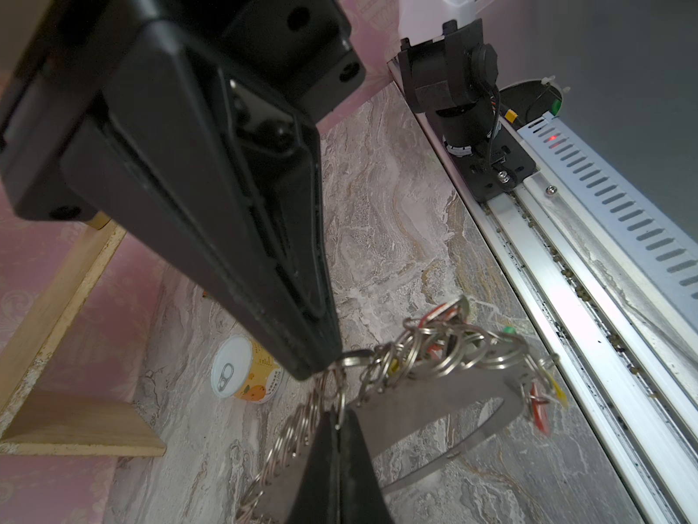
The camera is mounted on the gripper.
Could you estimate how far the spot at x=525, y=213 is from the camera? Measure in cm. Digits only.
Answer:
32.9
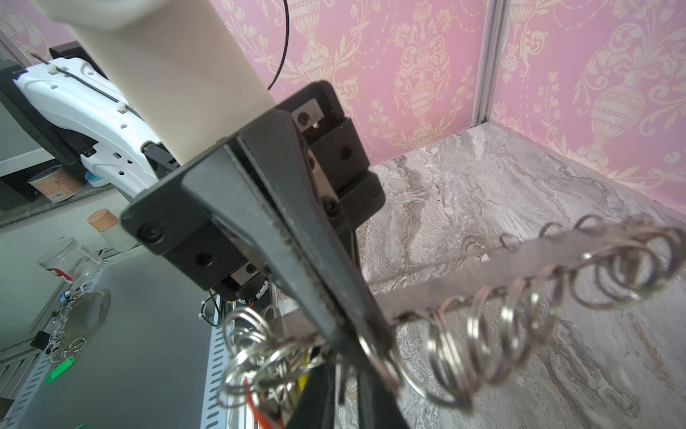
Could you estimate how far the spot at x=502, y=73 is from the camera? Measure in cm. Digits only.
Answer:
68.8
